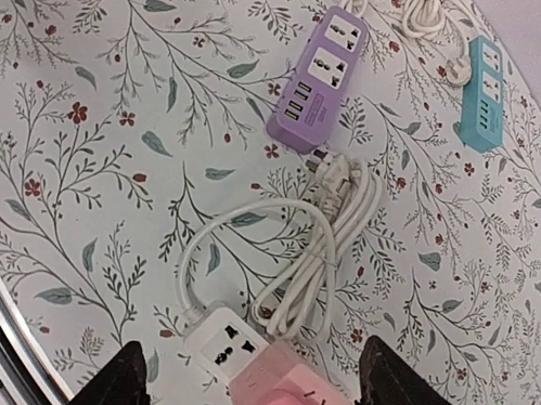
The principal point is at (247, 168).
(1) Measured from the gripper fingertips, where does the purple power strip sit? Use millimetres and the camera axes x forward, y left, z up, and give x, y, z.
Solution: (222, -46, 92)
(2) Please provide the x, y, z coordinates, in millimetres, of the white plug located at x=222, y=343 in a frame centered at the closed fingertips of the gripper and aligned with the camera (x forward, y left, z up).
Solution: (166, 20, -81)
